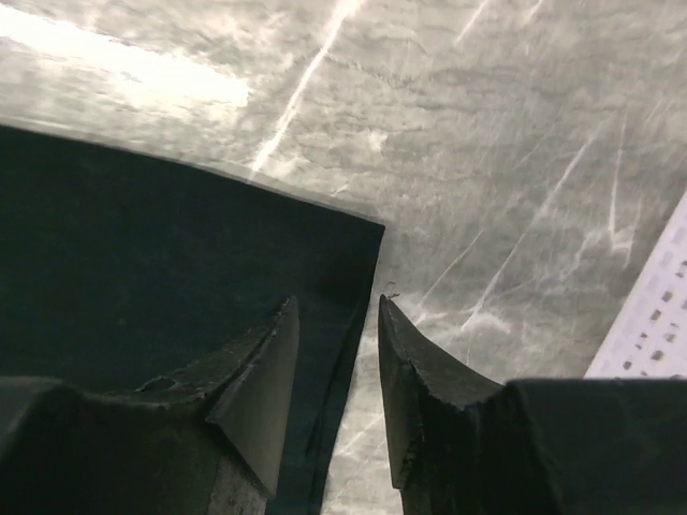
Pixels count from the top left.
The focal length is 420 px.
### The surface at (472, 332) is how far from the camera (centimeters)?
About 20.2 cm.

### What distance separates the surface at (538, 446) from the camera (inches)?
Roughly 1.2 in.

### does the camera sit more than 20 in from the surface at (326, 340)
No

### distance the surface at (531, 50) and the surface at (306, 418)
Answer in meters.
0.195 m or so.

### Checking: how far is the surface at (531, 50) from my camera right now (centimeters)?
Roughly 16.2 cm.

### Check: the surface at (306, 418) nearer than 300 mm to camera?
Yes

